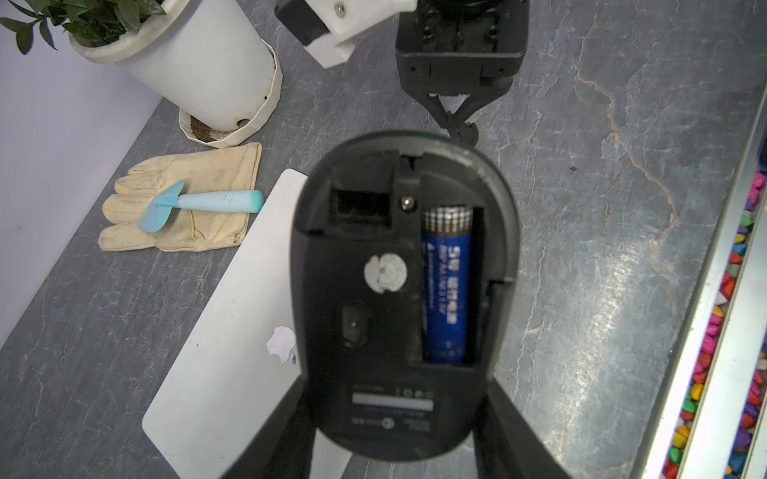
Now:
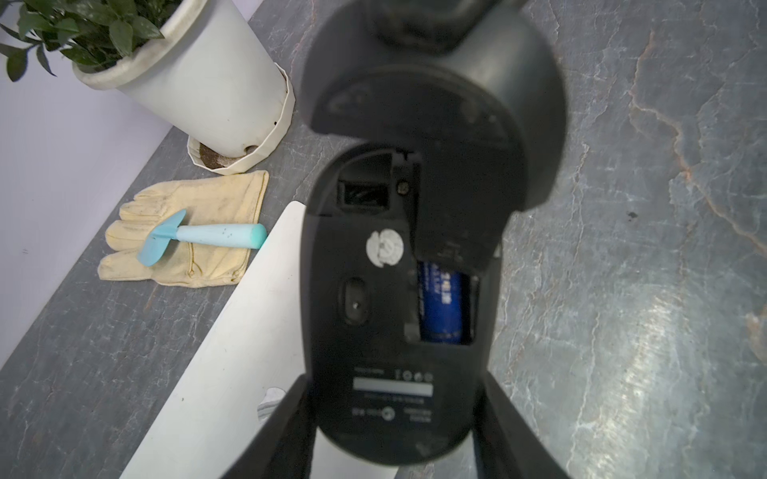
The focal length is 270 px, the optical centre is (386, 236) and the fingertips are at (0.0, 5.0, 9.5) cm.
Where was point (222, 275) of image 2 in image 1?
[225, 237]
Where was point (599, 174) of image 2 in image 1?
[549, 136]
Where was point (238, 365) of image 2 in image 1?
[247, 312]
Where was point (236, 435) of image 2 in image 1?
[253, 369]
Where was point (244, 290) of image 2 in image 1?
[246, 250]
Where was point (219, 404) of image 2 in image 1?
[232, 346]
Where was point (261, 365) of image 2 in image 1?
[269, 310]
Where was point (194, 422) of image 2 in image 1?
[210, 363]
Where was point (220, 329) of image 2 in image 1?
[227, 285]
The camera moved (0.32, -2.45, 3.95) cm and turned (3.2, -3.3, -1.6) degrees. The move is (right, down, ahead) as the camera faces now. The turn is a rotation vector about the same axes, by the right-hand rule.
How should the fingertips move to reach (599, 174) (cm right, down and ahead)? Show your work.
Match in image 1: (549, 136)
Lens distortion: small
Corrected for the turn = (549, 136) rotated by (-3.2, 3.3, 1.6) degrees = (570, 154)
Parallax in x = 570 - 599 = -29 px
Pixels from centre = 570 - 386 = 184 px
Depth = (focal length × move right - pixels from centre × move ahead) / parallax = (270 × 0.32 - 184 × 3.95) / (-29) = (86.4 - 726.8) / (-29) = -640.4 / (-29) = 22.1 cm
Right of the camera ≈ 17.4 cm
Down from the camera ≈ -4.8 cm
From the fingertips = (right, down, depth) - fingertips = (17.4, -4.8, 22.1) - (0.0, 5.0, 9.5) = (17.4, -9.8, 12.6) cm
Between the fingers? no
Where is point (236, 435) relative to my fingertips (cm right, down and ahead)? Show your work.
Match in image 1: (253, 369)
Lens distortion: small
Corrected for the turn = (253, 369) rotated by (-3.2, 3.3, 1.6) degrees = (264, 381)
Parallax in y = 381 - 435 = -54 px
Pixels from centre = 381 - 236 = 145 px
Depth = (focal length × move down - pixels from centre × move ahead) / parallax = (270 × (-2.45) - 145 × 3.95) / (-54) = (-661.5 - 572.75) / (-54) = -1234.25 / (-54) = 22.9 cm
Right of the camera ≈ -12.8 cm
Down from the camera ≈ 15.9 cm
From the fingertips = (right, down, depth) - fingertips = (-12.8, 15.9, 22.9) - (0.0, 5.0, 9.5) = (-12.8, 10.9, 13.4) cm
Between the fingers? no
